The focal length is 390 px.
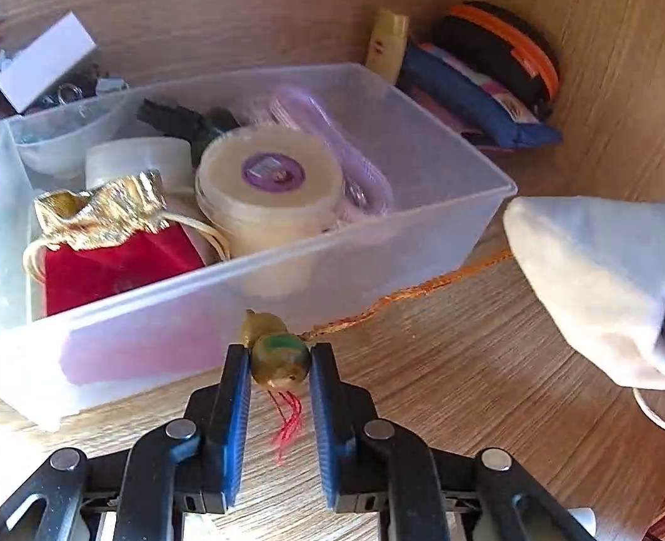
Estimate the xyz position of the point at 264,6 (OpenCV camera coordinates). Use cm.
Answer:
(-5.6, -24.5, 29.2)

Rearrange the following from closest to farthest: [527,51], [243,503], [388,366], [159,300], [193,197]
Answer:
[159,300], [243,503], [193,197], [388,366], [527,51]

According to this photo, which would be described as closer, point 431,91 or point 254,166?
point 254,166

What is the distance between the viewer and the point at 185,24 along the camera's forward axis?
26.6 cm

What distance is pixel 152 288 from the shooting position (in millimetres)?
114

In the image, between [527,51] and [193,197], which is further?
[527,51]

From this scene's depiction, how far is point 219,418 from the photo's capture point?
8.2cm

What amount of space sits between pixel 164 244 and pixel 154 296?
39mm

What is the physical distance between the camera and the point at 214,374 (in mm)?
179

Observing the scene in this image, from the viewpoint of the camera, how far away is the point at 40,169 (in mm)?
190

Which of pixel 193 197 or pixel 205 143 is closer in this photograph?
pixel 193 197

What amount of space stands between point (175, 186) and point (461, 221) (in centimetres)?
15.1

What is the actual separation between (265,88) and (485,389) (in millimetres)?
234

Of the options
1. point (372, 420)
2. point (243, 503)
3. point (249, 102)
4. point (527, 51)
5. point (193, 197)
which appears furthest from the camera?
point (527, 51)

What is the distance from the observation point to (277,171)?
17.7 cm

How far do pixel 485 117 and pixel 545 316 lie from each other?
0.18m

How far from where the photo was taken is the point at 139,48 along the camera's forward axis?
0.849 ft

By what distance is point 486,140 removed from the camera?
32.5 cm

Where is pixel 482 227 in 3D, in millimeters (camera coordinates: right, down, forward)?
(88, -24, 212)

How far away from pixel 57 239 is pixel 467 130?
348 millimetres

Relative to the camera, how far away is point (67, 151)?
19.4 centimetres

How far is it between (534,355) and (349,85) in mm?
232

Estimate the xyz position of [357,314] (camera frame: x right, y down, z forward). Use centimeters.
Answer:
(1.4, 2.5, 21.6)
